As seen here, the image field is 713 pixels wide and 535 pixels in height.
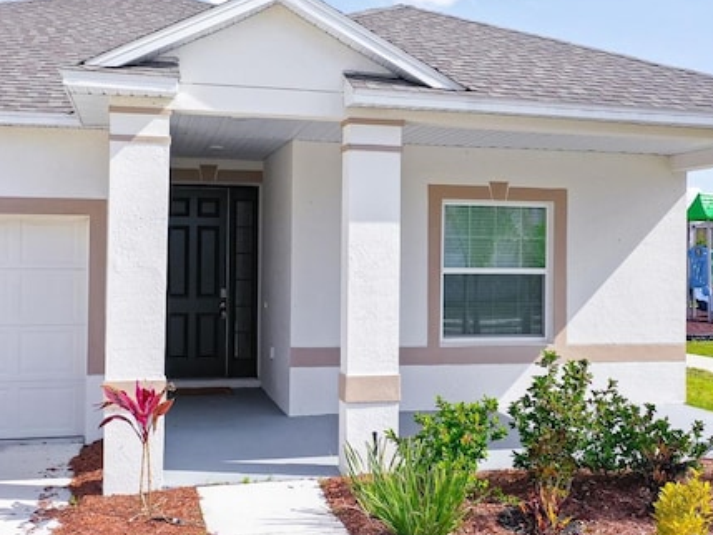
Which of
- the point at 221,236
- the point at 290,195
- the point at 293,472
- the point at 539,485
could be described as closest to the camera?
the point at 539,485

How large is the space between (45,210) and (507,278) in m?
5.78

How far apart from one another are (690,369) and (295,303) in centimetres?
862

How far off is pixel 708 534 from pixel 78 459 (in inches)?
222

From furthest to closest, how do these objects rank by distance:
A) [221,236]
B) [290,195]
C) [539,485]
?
[221,236] > [290,195] > [539,485]

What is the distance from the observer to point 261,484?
7041 millimetres

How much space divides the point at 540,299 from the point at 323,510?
5.33 m

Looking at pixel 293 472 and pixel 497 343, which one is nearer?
pixel 293 472

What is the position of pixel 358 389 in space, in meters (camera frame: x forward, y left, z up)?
(7.18, -0.01, -1.09)

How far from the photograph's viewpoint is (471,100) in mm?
7374

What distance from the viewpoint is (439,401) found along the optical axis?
6527mm

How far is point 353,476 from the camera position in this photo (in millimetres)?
6412

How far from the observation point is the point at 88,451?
8.14 m

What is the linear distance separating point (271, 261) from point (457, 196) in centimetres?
269

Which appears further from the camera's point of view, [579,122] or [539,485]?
[579,122]

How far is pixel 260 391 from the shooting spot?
11352mm

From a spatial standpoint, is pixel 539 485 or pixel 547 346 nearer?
pixel 539 485

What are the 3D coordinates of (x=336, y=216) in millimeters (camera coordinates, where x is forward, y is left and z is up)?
(9930, 249, 631)

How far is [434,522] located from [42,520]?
3033 mm

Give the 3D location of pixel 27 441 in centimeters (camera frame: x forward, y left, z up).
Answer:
(866, 357, -188)

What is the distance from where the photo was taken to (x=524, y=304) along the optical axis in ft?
35.0

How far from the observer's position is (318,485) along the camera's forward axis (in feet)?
23.0

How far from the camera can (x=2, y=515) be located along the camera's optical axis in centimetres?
625
